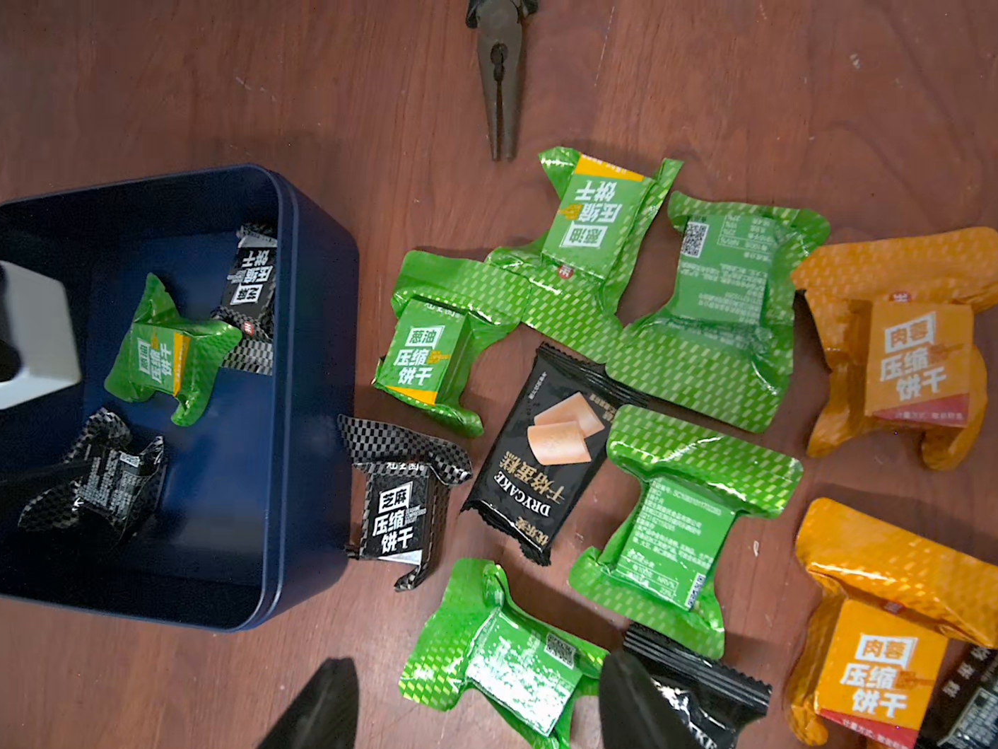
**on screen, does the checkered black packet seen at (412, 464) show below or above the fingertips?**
above

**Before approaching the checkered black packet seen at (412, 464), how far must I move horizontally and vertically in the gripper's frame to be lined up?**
left: 3.6 cm / down: 2.6 cm

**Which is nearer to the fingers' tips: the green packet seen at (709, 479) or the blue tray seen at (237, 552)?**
the green packet

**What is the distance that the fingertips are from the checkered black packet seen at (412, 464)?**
13.1 cm

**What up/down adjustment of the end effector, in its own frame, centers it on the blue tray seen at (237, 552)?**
down: 8.6 cm

